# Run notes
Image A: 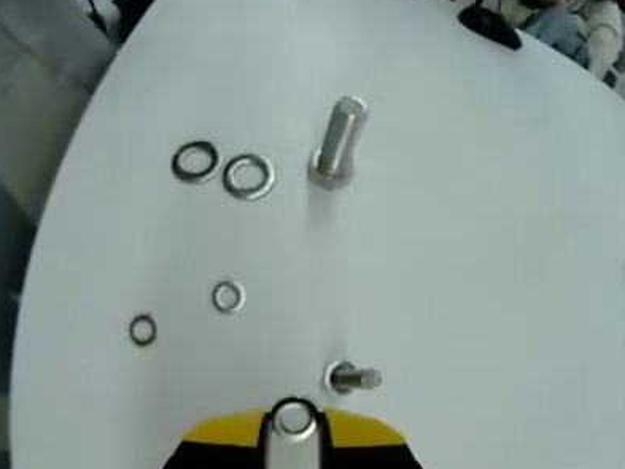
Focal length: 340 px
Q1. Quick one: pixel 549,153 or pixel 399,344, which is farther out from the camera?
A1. Pixel 549,153

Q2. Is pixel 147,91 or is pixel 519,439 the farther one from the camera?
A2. Pixel 147,91

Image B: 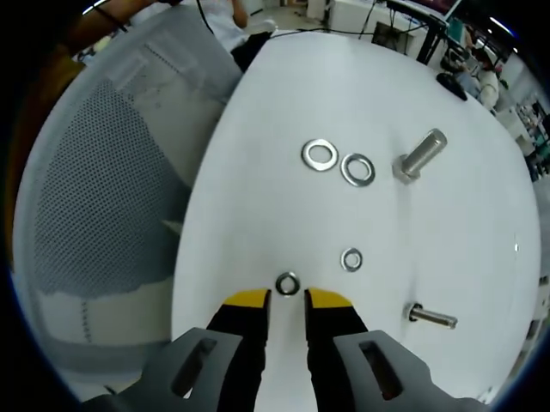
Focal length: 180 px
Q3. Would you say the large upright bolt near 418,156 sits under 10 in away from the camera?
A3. Yes

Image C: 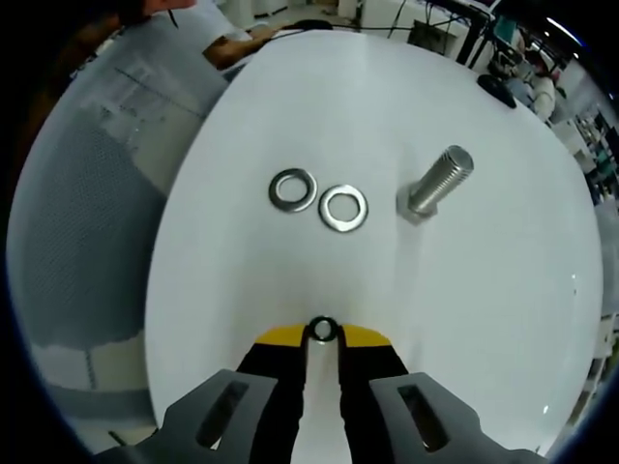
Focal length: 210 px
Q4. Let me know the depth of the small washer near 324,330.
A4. 4.7 in

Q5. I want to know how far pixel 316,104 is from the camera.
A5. 6.9 in

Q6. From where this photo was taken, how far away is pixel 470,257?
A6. 5.2 in

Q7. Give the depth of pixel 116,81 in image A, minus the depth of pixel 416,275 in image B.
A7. 4.9 in

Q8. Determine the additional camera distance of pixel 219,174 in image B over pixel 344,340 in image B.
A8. 4.3 in

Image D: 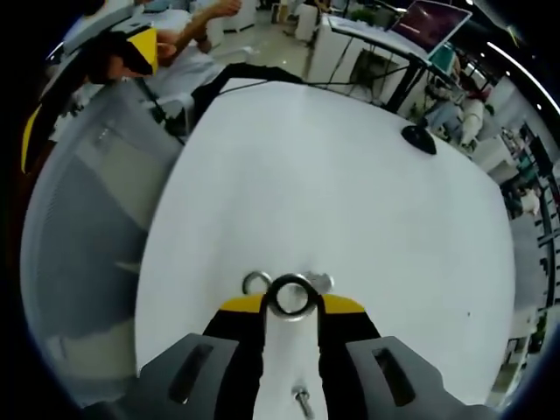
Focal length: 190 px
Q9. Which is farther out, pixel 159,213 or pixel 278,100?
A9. Pixel 278,100

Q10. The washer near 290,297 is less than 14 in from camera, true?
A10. Yes

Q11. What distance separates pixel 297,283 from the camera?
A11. 5.0 in

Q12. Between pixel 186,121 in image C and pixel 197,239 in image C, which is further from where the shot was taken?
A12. Pixel 186,121 in image C

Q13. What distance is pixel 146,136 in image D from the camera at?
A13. 7.8 in

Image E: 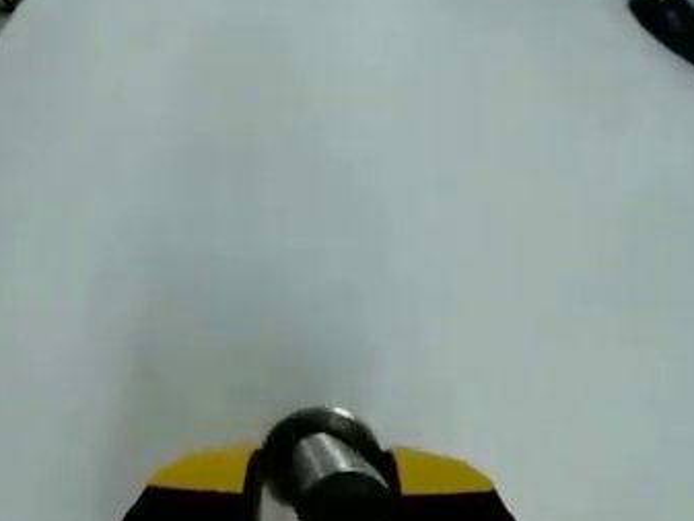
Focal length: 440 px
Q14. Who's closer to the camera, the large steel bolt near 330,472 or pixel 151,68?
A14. The large steel bolt near 330,472

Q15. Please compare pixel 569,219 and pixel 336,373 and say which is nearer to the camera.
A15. Pixel 336,373

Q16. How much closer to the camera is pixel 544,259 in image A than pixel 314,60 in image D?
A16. 50.8 in

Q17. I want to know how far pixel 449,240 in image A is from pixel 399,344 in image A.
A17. 3.3 in

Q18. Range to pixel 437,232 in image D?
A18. 9.9 in

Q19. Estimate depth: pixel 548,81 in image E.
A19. 8.0 in

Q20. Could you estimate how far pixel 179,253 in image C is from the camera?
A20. 5.3 in

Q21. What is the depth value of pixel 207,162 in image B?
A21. 6.7 in

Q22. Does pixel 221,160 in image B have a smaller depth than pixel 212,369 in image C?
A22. No

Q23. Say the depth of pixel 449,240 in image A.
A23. 9.1 in

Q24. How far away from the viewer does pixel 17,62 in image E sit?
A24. 6.2 in

